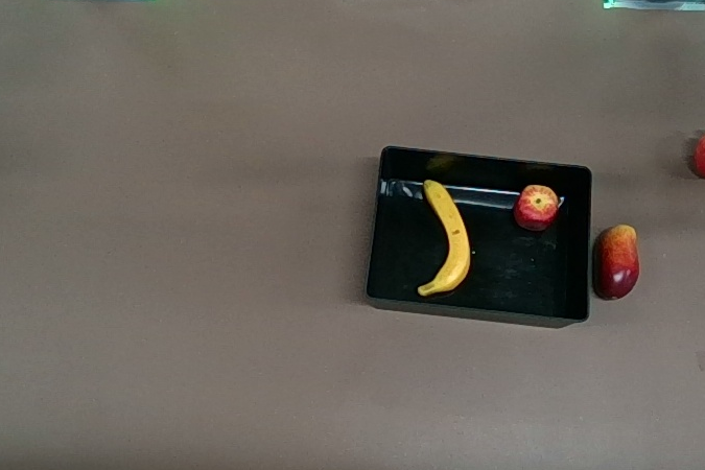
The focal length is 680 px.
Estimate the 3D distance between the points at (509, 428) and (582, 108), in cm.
56.0
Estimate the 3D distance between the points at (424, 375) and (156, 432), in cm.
40.9
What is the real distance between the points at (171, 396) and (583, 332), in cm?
63.9
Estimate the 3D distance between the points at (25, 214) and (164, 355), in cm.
34.2
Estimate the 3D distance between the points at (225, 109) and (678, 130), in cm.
78.3
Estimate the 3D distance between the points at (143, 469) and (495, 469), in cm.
51.4
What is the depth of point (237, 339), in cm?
105.5
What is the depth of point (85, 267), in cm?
109.2
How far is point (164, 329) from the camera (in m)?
1.060
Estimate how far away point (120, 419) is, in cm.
101.6
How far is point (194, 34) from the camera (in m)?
1.231
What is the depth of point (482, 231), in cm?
110.9
